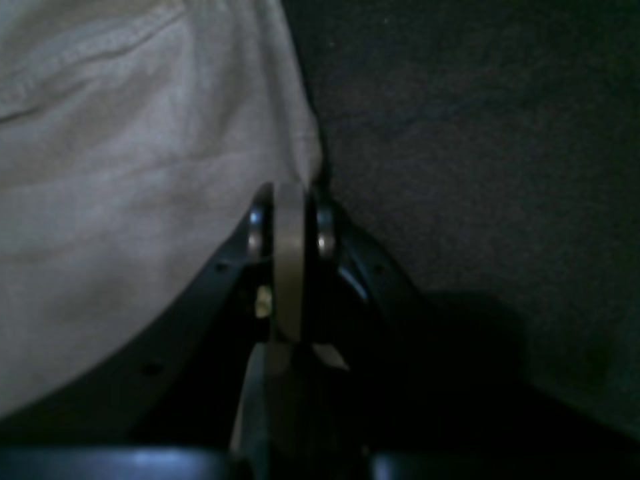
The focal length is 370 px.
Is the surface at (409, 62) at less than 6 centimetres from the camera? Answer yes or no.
No
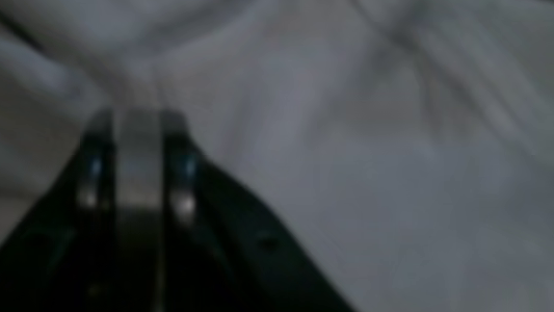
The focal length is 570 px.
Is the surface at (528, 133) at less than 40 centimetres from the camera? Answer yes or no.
Yes
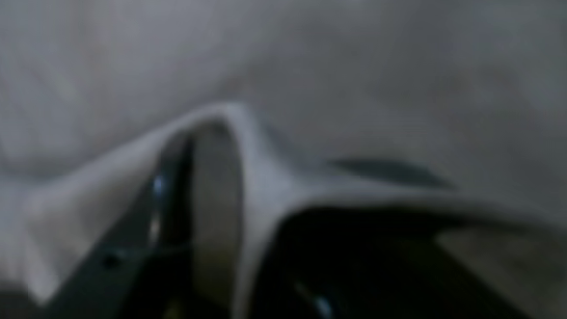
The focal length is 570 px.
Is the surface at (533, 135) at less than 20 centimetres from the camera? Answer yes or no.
Yes
